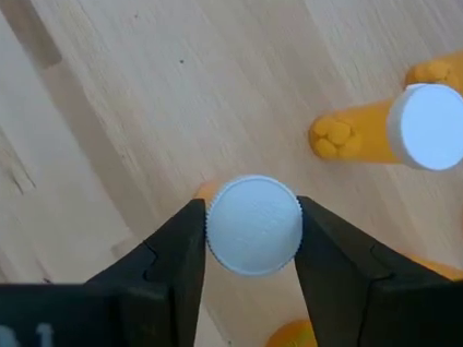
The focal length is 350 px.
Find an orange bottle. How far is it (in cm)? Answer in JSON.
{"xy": [252, 224], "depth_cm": 9.4}
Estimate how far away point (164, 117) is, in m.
0.148
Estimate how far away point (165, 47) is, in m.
0.149
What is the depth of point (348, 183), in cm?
16.7
